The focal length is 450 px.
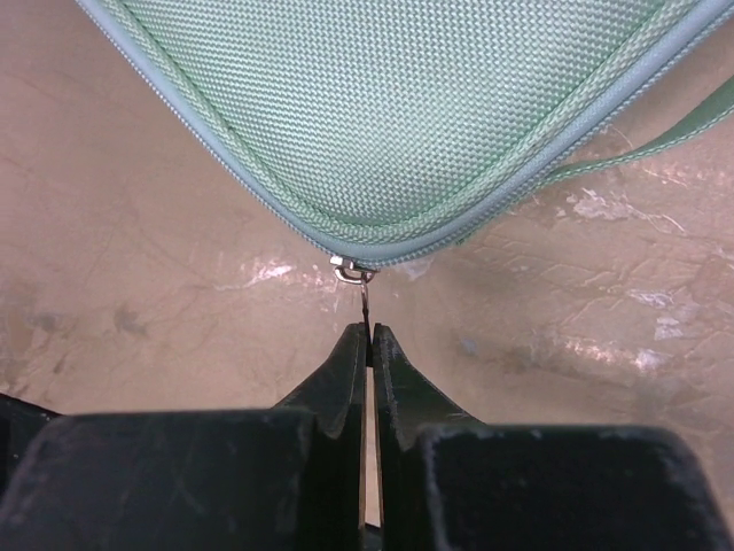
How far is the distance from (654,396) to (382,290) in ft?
0.420

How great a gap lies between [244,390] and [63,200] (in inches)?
5.69

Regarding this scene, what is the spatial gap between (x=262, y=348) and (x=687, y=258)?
0.649ft

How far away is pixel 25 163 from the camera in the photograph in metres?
0.246

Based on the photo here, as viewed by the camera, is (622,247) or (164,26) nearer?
(164,26)

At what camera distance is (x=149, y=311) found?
0.244 metres

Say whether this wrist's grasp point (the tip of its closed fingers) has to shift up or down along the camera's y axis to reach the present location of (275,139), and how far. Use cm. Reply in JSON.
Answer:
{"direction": "up", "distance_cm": 5.3}

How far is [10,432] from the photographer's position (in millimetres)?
275

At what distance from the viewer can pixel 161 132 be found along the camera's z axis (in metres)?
0.225

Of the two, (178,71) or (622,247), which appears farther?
(622,247)

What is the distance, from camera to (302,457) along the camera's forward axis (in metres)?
0.035

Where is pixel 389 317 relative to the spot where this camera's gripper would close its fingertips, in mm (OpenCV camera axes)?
(8, -1, 66)

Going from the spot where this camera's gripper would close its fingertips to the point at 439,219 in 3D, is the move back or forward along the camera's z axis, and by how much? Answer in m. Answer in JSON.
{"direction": "back", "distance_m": 0.046}

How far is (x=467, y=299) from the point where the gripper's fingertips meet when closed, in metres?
0.071

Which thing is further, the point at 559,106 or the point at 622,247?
the point at 622,247

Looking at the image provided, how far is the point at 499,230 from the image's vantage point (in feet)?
0.648

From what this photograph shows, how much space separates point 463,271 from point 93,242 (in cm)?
19.9

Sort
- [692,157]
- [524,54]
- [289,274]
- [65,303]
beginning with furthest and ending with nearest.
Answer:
[65,303] > [289,274] > [692,157] > [524,54]

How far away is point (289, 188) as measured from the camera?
0.114 meters

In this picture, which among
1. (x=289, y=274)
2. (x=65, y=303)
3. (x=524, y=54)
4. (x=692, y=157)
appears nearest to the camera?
(x=524, y=54)

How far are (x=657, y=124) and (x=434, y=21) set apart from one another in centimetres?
12.4

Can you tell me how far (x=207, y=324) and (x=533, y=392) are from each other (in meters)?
0.167

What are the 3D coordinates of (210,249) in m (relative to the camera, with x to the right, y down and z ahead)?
(-0.085, -0.017, 0.230)

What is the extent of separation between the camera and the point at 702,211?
0.179m

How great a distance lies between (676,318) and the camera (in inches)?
7.38

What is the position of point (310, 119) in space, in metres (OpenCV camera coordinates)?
(-0.016, -0.039, 0.107)

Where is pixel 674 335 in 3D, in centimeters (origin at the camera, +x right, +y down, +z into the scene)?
(12.6, 2.2, 18.9)
